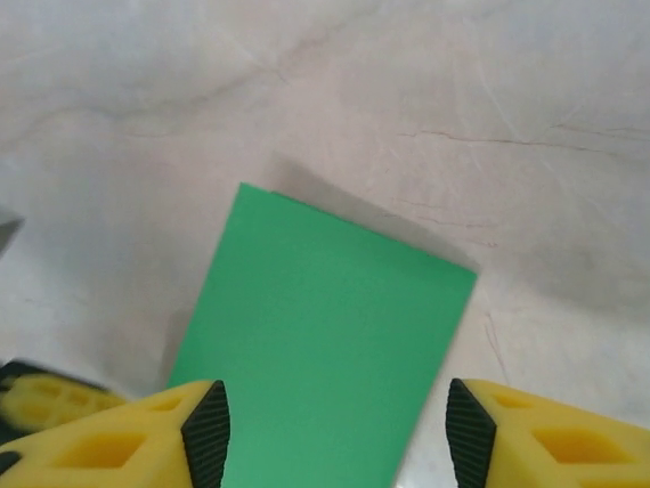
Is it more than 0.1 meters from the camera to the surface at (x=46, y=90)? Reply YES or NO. YES
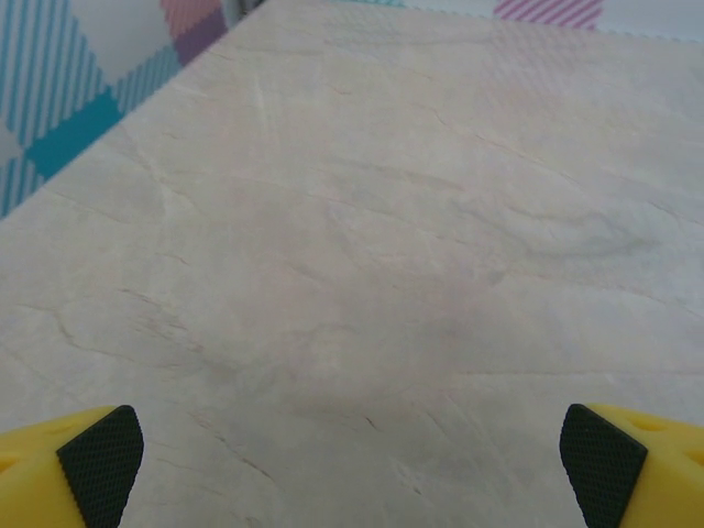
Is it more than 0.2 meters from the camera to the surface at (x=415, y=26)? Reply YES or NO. YES
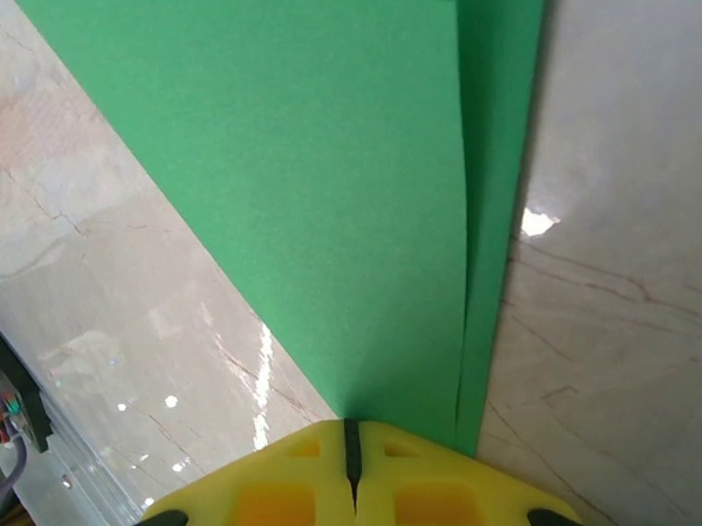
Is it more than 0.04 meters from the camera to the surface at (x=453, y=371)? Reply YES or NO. YES
